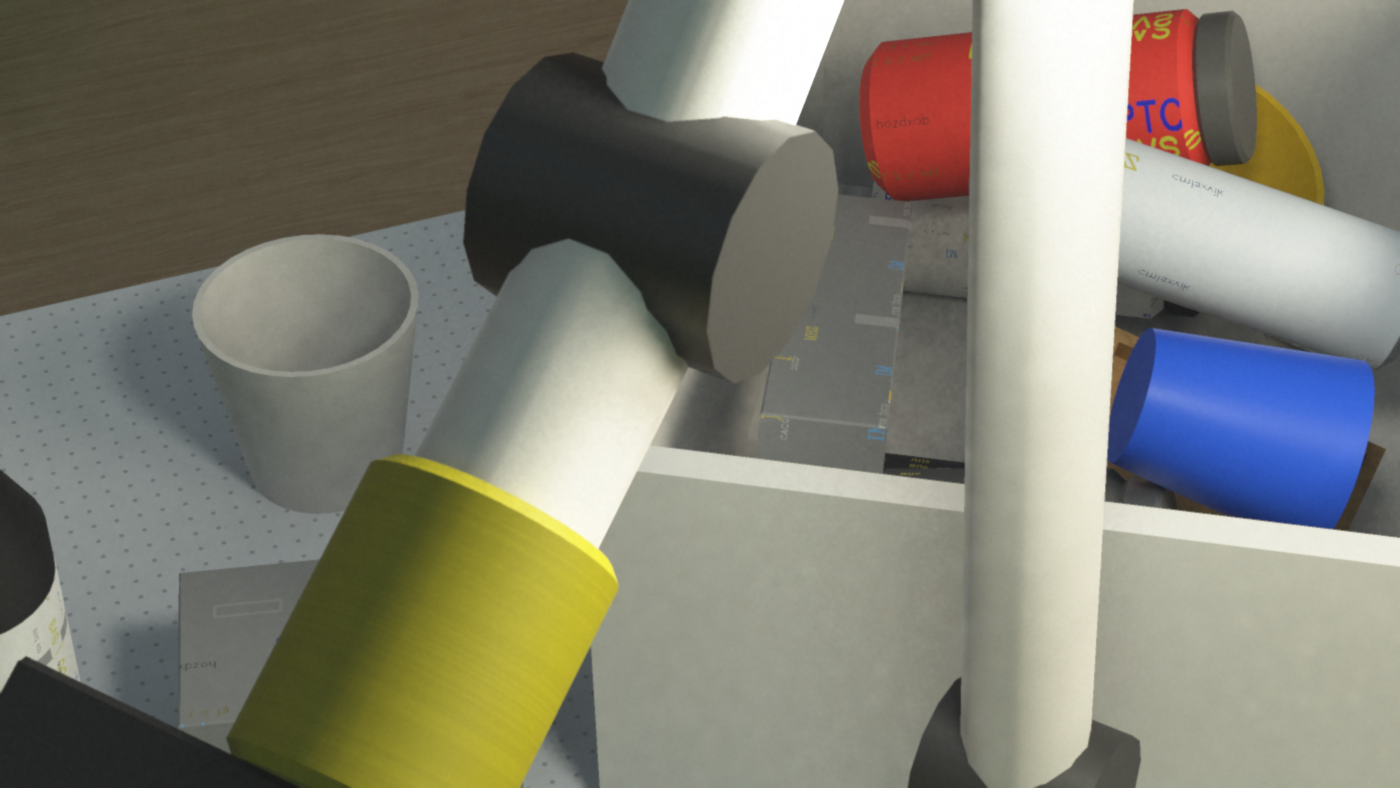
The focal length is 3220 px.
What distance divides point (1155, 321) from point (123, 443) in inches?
17.39

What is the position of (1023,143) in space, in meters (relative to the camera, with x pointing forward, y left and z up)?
(0.838, -0.084, 0.065)

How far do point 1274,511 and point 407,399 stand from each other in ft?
1.226

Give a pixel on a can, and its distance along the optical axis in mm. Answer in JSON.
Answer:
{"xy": [1259, 257], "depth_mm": 1199}

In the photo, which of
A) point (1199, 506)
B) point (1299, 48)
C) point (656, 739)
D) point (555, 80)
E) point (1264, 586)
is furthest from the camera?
point (1299, 48)

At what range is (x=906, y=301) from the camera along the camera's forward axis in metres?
1.400

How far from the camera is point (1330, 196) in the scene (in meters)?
1.413

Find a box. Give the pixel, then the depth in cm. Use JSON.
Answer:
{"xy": [842, 347], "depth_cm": 116.6}

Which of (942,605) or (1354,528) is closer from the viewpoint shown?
(942,605)

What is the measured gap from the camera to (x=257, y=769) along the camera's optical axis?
0.620 meters

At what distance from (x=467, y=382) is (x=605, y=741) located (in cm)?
53.5

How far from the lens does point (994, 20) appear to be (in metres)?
0.818

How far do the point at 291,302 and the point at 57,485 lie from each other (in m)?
0.123

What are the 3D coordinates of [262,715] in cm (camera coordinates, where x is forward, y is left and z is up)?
(61.7, 8.4, -6.2)

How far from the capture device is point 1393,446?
1.321 m

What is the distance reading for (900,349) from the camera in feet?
4.512

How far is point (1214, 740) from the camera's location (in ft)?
3.596

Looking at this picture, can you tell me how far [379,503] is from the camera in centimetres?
62.6

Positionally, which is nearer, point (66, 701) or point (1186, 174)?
point (66, 701)
